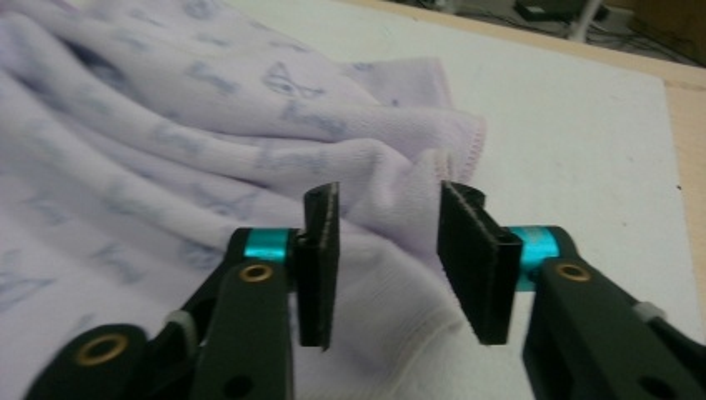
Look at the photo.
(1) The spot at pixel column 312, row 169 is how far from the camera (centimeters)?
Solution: 14.3 centimeters
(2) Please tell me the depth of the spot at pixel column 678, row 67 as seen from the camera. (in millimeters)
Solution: 309 millimeters
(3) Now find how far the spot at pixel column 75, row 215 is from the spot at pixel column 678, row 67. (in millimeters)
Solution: 448 millimeters
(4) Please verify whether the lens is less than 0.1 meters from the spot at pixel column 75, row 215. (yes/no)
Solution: no
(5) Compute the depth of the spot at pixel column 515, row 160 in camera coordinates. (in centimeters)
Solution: 20.3 centimeters
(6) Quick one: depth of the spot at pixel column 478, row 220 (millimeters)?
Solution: 80 millimeters
